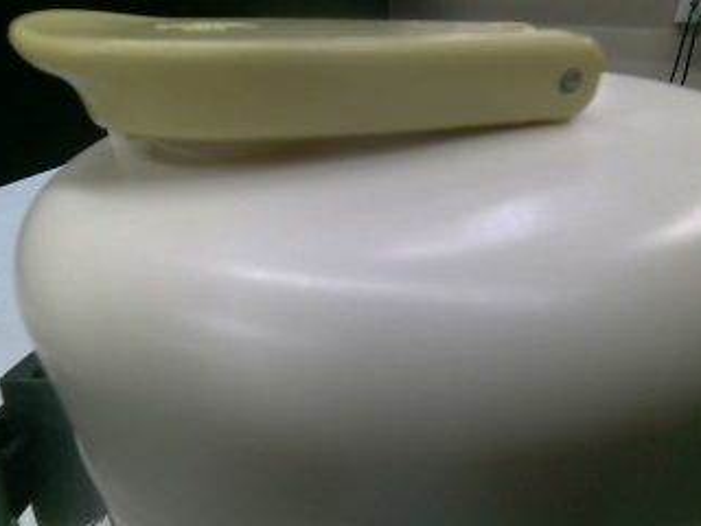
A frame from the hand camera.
the point at <318, 435> distance from viewpoint = 47 mm.
direct distance the point at <592, 393>–the point at <318, 435> = 27 mm.
larger camera distance the point at <592, 393> or the point at <38, 439> = The point at <38, 439>.
line length the point at <450, 367> to the point at <623, 380> = 17 mm.
far object the point at <623, 64> vs the point at <450, 367> = The point at <623, 64>.
distance the point at <623, 64> to the point at <364, 415> = 1339 mm.
range to the point at <623, 380> = 47 mm.
depth of the point at <364, 415> = 46 mm.
